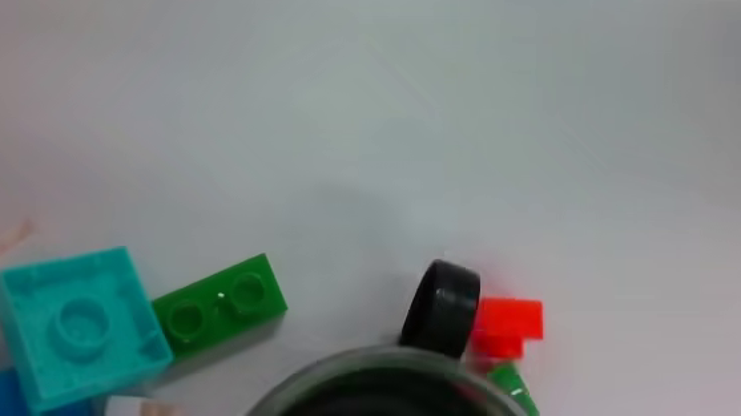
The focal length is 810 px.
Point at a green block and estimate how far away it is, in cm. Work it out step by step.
Pixel: (236, 299)
Opposite edges: (164, 331), (277, 283)
Span in the image = √((277 - 164)² + (331 - 283)²) = 123 px
Actual span ≈ 3.0 cm
Depth = focal length · actual span / span in the image = 810 · 3.0 / 123 = 19.8 cm
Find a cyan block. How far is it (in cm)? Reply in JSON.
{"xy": [80, 323], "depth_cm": 19.0}
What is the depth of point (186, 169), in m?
0.221
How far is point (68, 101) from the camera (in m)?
0.223
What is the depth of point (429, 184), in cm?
23.0
